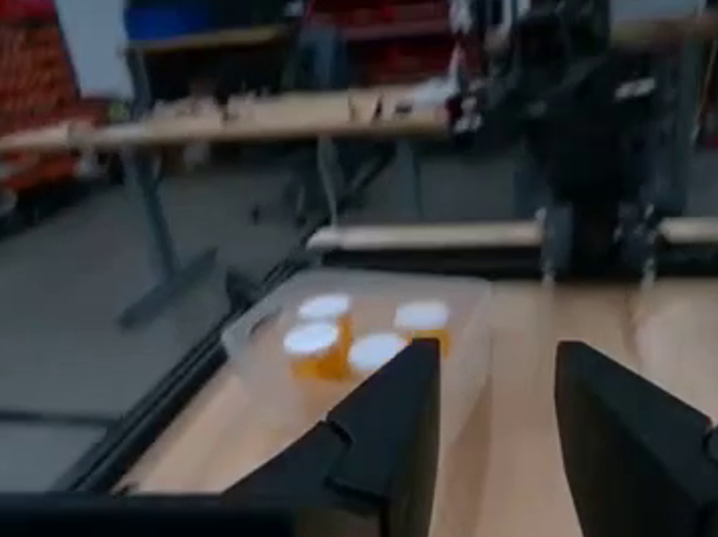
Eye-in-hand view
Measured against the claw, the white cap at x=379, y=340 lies left.
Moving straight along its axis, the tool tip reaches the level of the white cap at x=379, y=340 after 0.355 meters.
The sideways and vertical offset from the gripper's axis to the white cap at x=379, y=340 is 0.065 meters left and 0.172 meters down.
